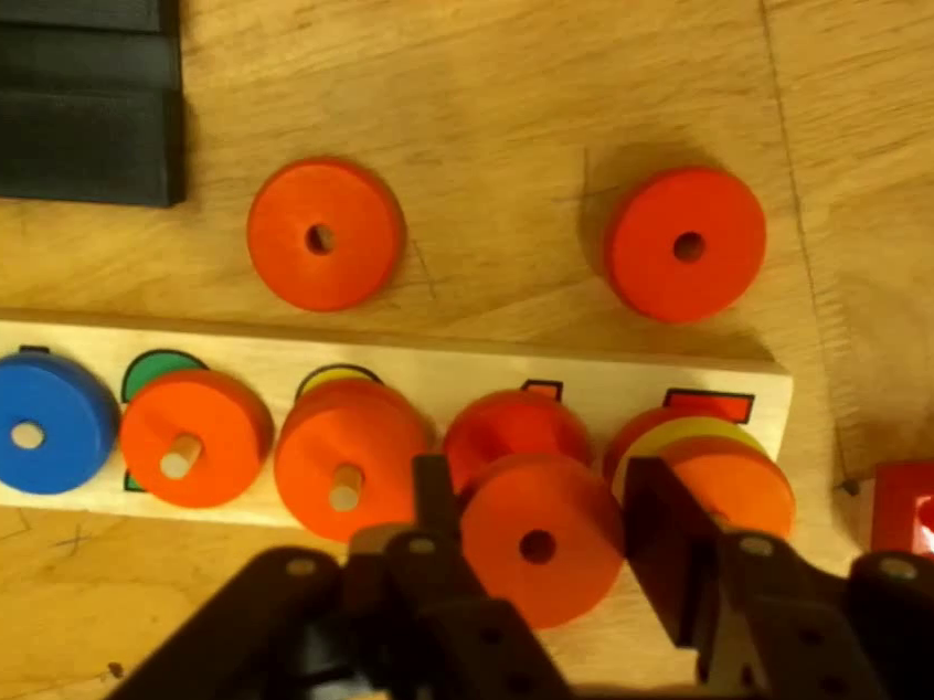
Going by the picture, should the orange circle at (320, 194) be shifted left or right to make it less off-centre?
right
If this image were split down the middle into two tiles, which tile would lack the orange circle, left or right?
right
